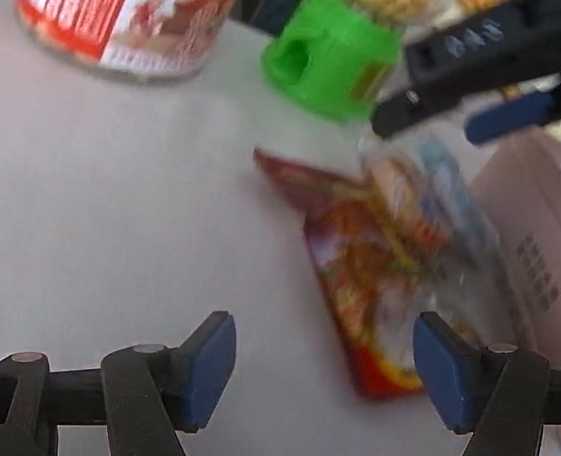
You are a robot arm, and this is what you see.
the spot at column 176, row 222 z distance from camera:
0.21m
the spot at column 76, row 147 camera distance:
0.21m
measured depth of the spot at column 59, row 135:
0.21m
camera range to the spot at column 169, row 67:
0.27m
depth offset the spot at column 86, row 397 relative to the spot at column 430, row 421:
-0.11m
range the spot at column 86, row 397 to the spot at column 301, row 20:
0.29m
